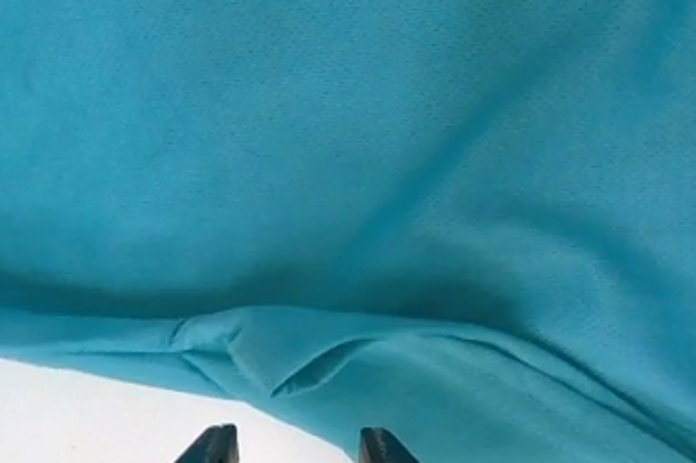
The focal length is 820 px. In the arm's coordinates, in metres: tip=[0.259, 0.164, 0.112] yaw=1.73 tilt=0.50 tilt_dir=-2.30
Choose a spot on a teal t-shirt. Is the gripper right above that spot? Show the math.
Teal t-shirt: at (254, 91)
Going straight down, the gripper lands at: (410, 255)
Offset right in the picture ≈ -0.044 m
Offset up in the picture ≈ 0.041 m
Picture right, in the arm's axes = (cos(yaw), sin(yaw)) = (cos(1.73), sin(1.73)) = (-0.159, 0.987)
Picture up, in the arm's axes = (-sin(yaw), cos(yaw)) = (-0.987, -0.159)
Move = offset right × picture right + offset up × picture up = -0.044 × (-0.159, 0.987) + 0.041 × (-0.987, -0.159) = (-0.033, -0.050) m
Goal = tip + move = (0.259, 0.164) + (-0.033, -0.050) = (0.226, 0.114) m
Length of the move = √((-0.033)² + (-0.050)²) = 0.060 m
Lined up (within 0.02 m)? 0.060 ≥ 0.02, so no
